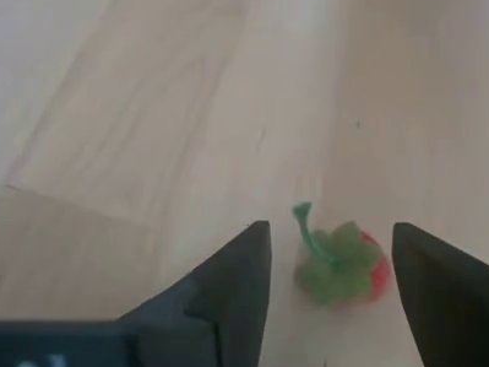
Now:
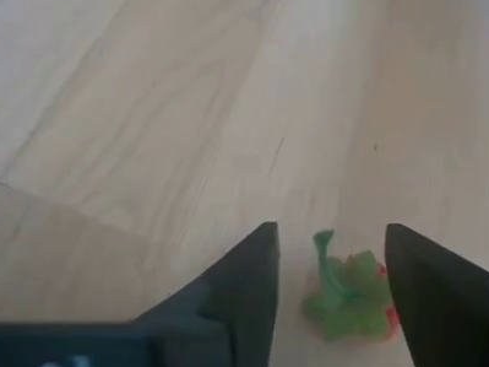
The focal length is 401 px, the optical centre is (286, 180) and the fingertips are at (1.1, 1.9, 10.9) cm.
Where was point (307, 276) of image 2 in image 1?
[296, 253]
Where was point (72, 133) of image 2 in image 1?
[69, 134]
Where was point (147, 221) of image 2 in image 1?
[146, 210]
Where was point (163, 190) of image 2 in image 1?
[158, 180]
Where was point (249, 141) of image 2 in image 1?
[234, 130]
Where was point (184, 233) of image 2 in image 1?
[181, 219]
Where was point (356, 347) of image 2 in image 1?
[345, 310]
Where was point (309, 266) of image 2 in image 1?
[298, 243]
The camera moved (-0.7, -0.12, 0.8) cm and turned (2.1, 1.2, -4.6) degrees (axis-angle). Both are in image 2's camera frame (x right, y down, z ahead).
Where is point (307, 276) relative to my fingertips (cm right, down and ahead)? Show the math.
Match in image 1: (296, 253)
Lens distortion: small
With the camera's turn undone = (296, 253) rotated by (-2.1, -1.2, 4.6) degrees = (281, 269)
Shift in x = 281 − 307 = -26 px
Pixels from centre = 281 − 286 = -5 px
Depth = (focal length × move right − pixels from centre × move ahead) / shift = (401 × (-0.7) − (-5) × 0.8) / (-26) = (-280.7 − (-4)) / (-26) = -276.7 / (-26) = 10.6 cm
Right of the camera = (x − centre x) × depth / focal length = (307 − 286) × 10.6 / 401 = 0.6 cm
Down from the camera = (y − centre y) × depth / focal length = (276 − 180) × 10.6 / 401 = 2.5 cm
Offset = (right, down, depth) − fingertips = (0.6, 2.5, 10.6) − (1.1, 1.9, 10.9) = (-0.5, 0.6, -0.3) cm
Between the fingers? yes
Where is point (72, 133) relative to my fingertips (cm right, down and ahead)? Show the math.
Match in image 1: (69, 134)
Lens distortion: small
With the camera's turn undone = (69, 134) rotated by (-2.1, -1.2, 4.6) degrees = (63, 131)
Shift in x = 63 − 72 = -9 px, too small to triangulate
Depth ≈ 9.6 cm
Right of the camera = (x − centre x) × depth / focal length = (72 − 286) × 9.6 / 401 = -5.1 cm
Down from the camera = (y − centre y) × depth / focal length = (133 − 180) × 9.6 / 401 = -1.1 cm
Offset = (right, down, depth) − fingertips = (-5.1, -1.1, 9.6) − (1.1, 1.9, 10.9) = (-6.2, -3.0, -1.3) cm
Between the fingers? no
